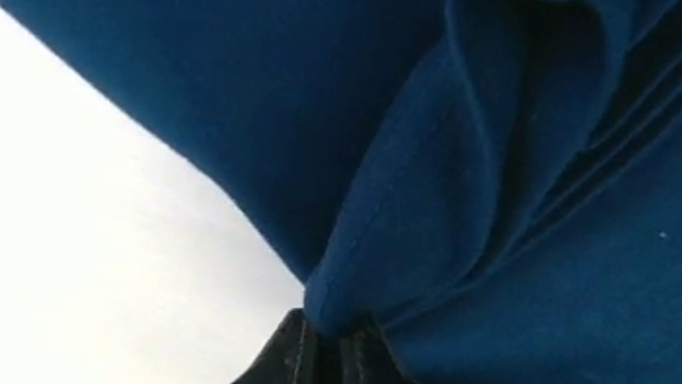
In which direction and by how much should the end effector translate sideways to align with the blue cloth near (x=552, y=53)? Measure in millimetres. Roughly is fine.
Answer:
Right: 35 millimetres.
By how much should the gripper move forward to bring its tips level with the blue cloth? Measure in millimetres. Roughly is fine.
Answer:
Approx. 20 millimetres.
